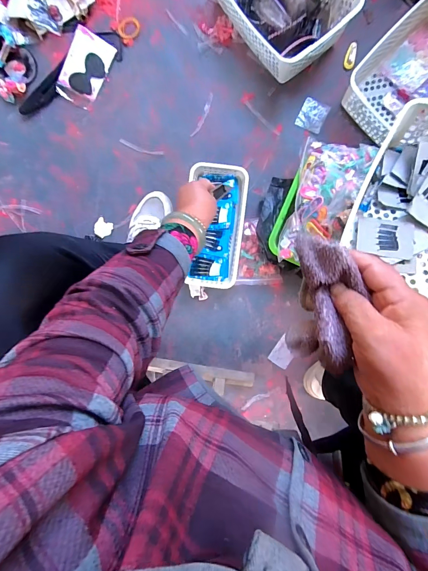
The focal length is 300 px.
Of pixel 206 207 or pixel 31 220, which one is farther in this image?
pixel 31 220

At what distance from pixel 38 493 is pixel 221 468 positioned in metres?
0.126

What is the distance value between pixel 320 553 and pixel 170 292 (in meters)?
0.271

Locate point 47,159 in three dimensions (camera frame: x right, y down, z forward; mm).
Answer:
(-398, -302, 724)

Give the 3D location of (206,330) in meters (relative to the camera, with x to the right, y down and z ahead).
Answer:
(-0.019, 0.109, 0.743)

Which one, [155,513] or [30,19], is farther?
[30,19]

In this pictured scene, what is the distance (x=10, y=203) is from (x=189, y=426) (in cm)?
73.9

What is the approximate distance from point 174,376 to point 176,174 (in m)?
0.467

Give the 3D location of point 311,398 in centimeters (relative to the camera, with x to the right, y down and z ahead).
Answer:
(23.7, 27.4, 73.4)

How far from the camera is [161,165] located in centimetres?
70.2

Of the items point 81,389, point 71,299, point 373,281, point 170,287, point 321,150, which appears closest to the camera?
point 81,389

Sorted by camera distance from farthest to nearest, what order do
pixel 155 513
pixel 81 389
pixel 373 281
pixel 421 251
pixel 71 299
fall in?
pixel 421 251 → pixel 71 299 → pixel 373 281 → pixel 81 389 → pixel 155 513

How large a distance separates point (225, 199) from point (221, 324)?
11.62 inches

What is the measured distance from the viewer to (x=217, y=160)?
71.2 centimetres

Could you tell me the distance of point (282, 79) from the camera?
2.148ft

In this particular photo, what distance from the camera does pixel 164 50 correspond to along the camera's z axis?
0.693 meters

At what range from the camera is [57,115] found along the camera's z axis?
2.331 ft

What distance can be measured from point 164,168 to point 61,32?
0.376 m

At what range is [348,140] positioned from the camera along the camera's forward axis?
69.4 cm

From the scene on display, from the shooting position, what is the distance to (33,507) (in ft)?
0.396

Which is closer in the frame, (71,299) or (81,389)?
(81,389)

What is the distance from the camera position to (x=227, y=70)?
690 mm

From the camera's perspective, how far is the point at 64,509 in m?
0.140
